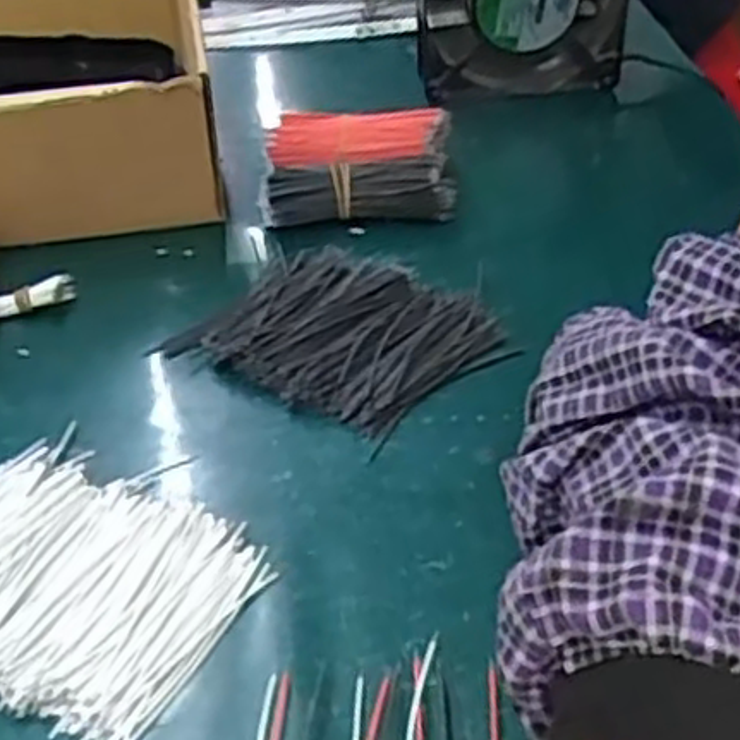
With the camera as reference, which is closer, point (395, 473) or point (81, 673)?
point (81, 673)

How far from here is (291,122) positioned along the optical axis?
1.904 ft

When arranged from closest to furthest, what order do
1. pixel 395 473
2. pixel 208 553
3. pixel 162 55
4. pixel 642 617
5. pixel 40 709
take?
1. pixel 642 617
2. pixel 40 709
3. pixel 208 553
4. pixel 395 473
5. pixel 162 55

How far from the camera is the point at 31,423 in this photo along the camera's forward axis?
0.443 meters

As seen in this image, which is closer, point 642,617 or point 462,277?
point 642,617

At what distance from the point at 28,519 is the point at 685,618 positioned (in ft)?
0.740

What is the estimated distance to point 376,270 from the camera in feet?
1.648

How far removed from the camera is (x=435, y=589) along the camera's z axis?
0.371m

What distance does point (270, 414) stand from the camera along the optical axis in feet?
1.464

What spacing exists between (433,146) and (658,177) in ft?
0.569

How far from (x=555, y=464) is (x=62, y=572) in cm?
16.7

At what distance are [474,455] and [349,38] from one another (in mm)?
424

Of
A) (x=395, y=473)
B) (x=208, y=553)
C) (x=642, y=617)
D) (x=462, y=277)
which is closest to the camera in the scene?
(x=642, y=617)

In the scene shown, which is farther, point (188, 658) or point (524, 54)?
point (524, 54)

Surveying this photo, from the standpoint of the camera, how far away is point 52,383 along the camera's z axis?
46.6cm

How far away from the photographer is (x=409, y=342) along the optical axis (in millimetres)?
466

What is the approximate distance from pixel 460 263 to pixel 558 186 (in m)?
0.195

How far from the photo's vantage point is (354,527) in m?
0.394

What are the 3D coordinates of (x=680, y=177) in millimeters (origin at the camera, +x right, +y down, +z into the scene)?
(189, -118, 678)

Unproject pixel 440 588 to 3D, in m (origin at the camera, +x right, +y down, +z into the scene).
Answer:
(0.023, 0.072, 0.371)

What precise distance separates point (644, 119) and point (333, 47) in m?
0.215

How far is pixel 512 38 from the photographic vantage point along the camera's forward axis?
2.105ft

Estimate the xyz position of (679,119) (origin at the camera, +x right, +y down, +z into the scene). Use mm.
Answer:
(186, -152, 670)
